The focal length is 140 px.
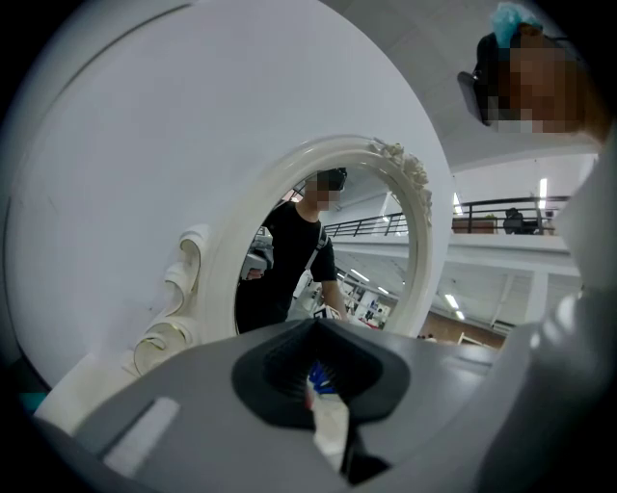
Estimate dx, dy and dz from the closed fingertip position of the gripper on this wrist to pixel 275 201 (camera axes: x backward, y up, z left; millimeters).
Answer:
(-85, 117, 61)

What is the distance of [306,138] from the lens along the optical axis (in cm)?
23.7

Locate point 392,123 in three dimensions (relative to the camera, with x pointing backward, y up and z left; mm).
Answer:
(-347, 395, -254)

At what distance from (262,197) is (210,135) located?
0.15m

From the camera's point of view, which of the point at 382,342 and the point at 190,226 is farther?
the point at 190,226

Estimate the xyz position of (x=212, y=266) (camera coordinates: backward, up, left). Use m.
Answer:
(-0.162, -0.025, 0.128)

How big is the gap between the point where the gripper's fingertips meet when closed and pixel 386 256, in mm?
3355

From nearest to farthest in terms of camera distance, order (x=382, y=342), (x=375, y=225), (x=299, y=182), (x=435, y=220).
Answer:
(x=382, y=342) → (x=299, y=182) → (x=435, y=220) → (x=375, y=225)

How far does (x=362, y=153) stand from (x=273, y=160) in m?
0.17

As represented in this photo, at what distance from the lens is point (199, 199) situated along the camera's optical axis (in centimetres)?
17.8

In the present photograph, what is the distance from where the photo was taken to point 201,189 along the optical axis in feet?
0.58

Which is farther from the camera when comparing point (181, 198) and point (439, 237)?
point (439, 237)

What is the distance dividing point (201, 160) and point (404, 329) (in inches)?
24.49

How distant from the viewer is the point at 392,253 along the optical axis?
2.88 metres

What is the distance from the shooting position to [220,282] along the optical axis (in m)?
0.17

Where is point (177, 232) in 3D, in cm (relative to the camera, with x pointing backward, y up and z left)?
(-16.9, 2.1, 20.0)

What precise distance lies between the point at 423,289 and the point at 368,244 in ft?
10.78

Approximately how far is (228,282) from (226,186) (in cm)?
14.3

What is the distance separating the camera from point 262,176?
0.604 feet

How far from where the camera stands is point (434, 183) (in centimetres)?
46.9

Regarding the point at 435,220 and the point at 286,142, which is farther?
the point at 435,220

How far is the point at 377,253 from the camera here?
3.23 meters

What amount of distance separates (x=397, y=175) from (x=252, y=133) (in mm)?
338

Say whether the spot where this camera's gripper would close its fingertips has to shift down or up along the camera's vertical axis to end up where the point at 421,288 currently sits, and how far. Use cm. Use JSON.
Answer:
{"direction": "down", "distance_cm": 7.2}

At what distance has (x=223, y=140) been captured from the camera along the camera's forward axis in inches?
7.12

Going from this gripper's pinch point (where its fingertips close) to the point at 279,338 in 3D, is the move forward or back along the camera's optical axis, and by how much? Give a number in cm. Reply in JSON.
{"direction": "back", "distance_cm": 3.6}

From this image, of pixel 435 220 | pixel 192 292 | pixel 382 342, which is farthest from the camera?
pixel 435 220
